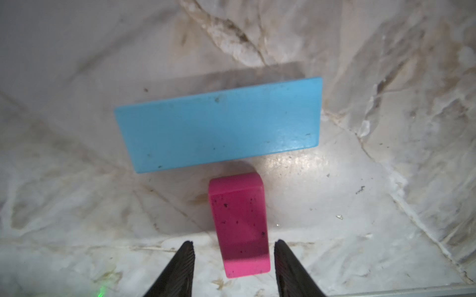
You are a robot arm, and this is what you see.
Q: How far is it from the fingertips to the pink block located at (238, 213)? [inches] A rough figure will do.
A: 1 in
